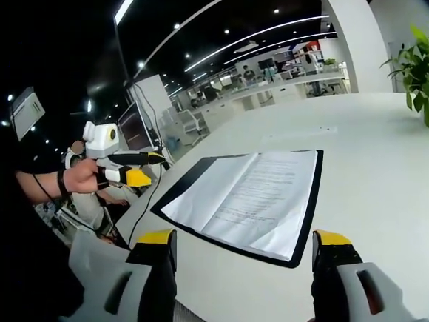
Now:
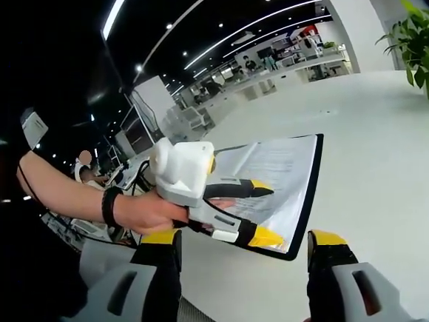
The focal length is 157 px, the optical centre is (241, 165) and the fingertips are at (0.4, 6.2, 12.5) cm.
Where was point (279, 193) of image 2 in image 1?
[282, 203]
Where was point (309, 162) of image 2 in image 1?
[310, 176]
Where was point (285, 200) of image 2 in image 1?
[287, 211]
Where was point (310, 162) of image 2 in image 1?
[311, 176]
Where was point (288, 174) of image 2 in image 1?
[289, 185]
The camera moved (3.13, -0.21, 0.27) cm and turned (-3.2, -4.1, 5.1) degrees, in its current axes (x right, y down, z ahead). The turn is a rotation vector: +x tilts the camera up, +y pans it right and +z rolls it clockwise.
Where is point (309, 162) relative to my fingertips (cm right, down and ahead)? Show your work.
Same point in image 1: (310, 176)
Lens distortion: small
With the camera's turn undone = (310, 176) rotated by (3.2, 4.1, -5.1) degrees = (324, 161)
Shift in x = 324 - 309 = 15 px
Pixels from centre = 324 - 241 = 83 px
Depth = (focal length * move right - pixels from centre * move ahead) / shift = (157 * 3.13 - 83 * 0.27) / 15 = (491.41 - 22.41) / 15 = 469 / 15 = 31.3 cm
Right of the camera ~ 14.6 cm
Down from the camera ~ -0.6 cm
Offset = (right, down, depth) - fingertips = (14.6, -0.6, 31.3) - (0.4, 6.2, 12.5) = (14.2, -6.8, 18.8) cm
Would closing now pinch that exact spot? no
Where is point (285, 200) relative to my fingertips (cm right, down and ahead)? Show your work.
Same point in image 1: (287, 211)
Lens distortion: too large to triangulate
Depth ~ 25.2 cm
Right of the camera ~ 7.5 cm
Down from the camera ~ 5.9 cm
Offset = (right, down, depth) - fingertips = (7.5, 5.9, 25.2) - (0.4, 6.2, 12.5) = (7.1, -0.3, 12.7) cm
Would closing now pinch that exact spot? no
